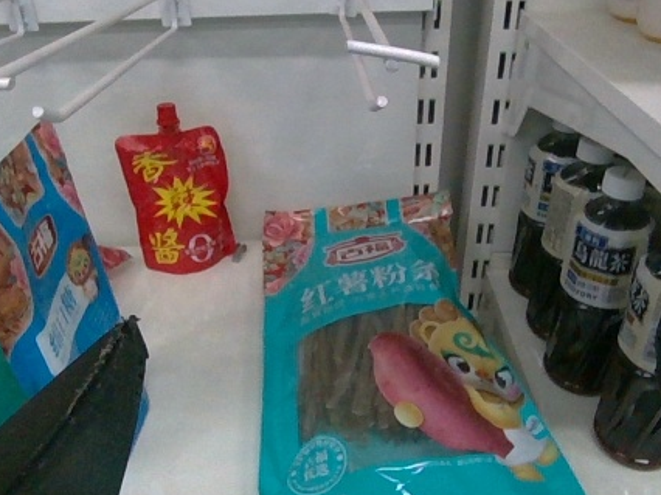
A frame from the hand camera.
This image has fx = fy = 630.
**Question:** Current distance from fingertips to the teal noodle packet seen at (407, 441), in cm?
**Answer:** It's 33.3 cm.

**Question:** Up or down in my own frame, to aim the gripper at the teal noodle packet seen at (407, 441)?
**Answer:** Move the gripper down.

